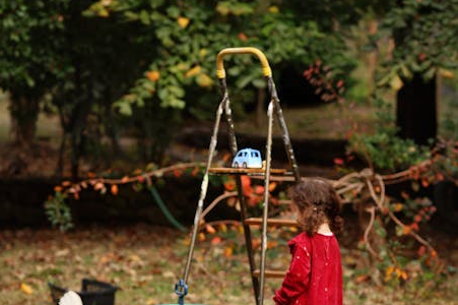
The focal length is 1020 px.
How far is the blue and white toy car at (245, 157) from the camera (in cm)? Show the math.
Edge pixels: (232, 161), (262, 161)
True span ~ 18.2 cm
Span in pixels = 262 - 232 = 30 px
Depth = focal length * true span / span in pixels = 1020 * 18.2 / 30 = 618.8 cm
